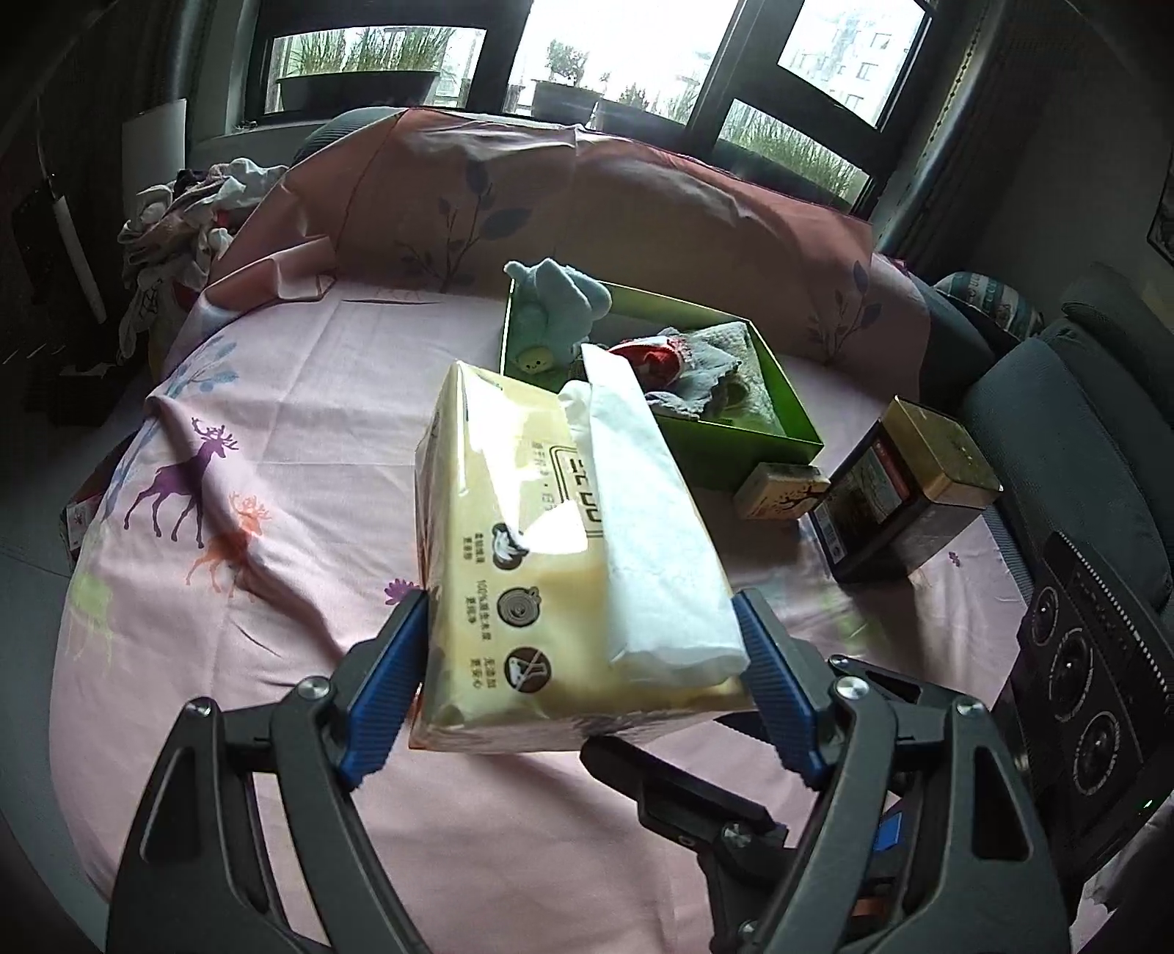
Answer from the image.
Does a 7in opening suffice to grasp the pale blue plush toy seen at (560, 303) across its width?
(1) Yes
(2) No
-> (1)
From where this photo was taken, how far away is the yellow tissue pack seen at (507, 518)?
(1) 3.9in
(2) 2.1in
-> (1)
